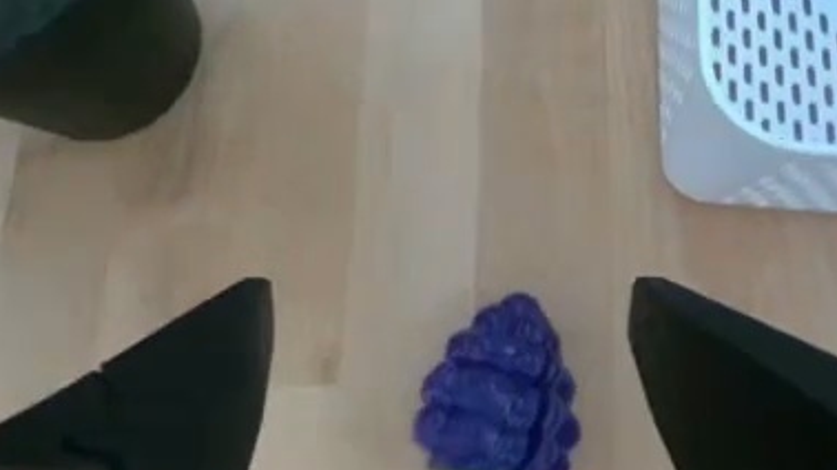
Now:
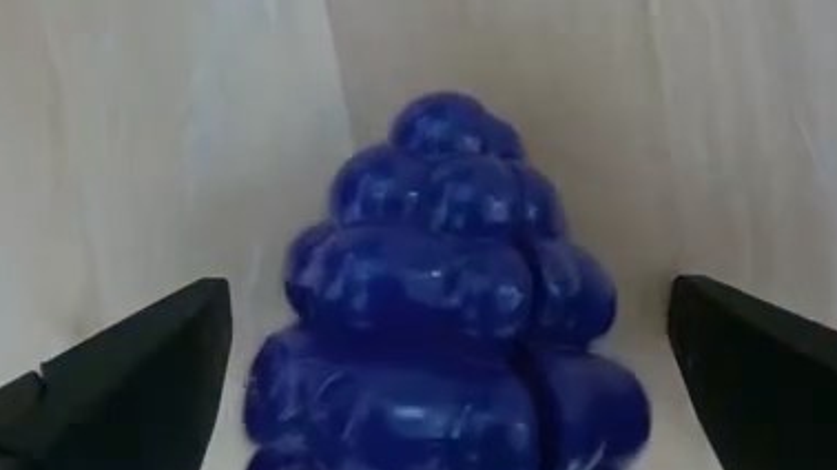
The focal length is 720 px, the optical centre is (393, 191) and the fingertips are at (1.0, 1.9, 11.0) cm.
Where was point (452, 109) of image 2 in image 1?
[525, 299]
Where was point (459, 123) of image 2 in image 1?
[527, 300]
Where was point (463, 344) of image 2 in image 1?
[519, 374]
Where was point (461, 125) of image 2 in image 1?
[528, 301]
